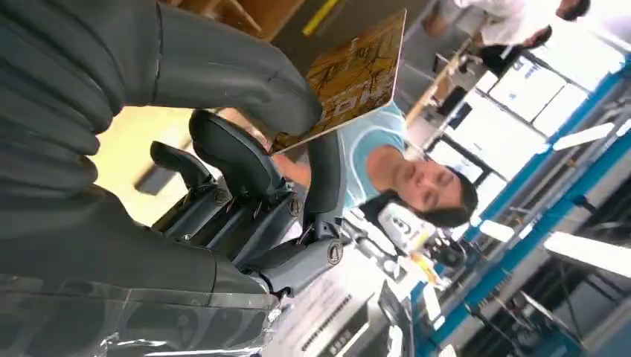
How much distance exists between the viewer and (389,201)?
2.177m

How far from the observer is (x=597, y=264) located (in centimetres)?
253.9

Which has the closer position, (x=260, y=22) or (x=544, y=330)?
(x=260, y=22)

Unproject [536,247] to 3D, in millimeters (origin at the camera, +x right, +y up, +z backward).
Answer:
(2861, -864, -4150)

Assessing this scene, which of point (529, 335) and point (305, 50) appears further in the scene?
point (529, 335)

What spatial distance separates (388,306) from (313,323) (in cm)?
267.9

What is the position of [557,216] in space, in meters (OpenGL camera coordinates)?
(3.113, -0.453, -4.109)

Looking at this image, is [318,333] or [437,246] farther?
[318,333]

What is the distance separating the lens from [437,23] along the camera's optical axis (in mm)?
2611

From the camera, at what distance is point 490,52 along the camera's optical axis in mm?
2730

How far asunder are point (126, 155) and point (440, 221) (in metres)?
0.777

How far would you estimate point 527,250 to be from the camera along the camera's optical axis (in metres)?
4.156

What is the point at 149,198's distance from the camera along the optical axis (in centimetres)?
60.0

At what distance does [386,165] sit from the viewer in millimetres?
961

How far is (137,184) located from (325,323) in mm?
7405

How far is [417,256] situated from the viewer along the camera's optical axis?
2146mm

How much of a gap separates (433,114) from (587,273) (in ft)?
7.572

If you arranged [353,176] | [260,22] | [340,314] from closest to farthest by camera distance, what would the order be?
[260,22]
[353,176]
[340,314]

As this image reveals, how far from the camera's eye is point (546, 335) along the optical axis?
192.2 cm

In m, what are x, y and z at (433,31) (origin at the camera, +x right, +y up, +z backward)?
(0.987, 1.257, -2.690)

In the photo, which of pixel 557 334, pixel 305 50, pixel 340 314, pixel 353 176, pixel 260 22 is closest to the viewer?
pixel 260 22

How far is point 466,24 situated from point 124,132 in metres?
2.831

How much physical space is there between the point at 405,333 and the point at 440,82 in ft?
13.273
